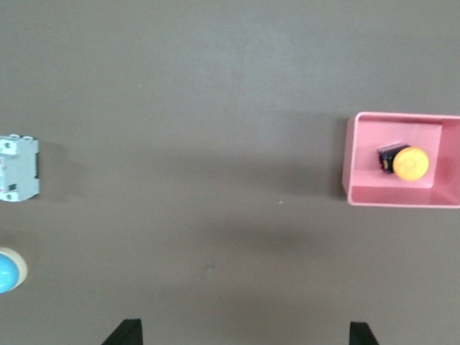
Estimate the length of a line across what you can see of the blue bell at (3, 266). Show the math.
Physical span: about 6.3 cm
Opposite edges: (3, 248), (3, 293)
Apparent span = 293 - 248 = 45 px
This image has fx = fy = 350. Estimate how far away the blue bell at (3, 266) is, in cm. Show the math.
Distance from the camera = focal length * physical span / apparent span = 350 * 6.3 / 45 = 49.0 cm
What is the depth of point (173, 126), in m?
0.46
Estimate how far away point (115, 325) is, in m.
0.54
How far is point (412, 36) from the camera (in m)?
0.44
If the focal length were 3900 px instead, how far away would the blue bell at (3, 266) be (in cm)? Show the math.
Distance from the camera = focal length * physical span / apparent span = 3900 * 6.3 / 45 = 546.0 cm
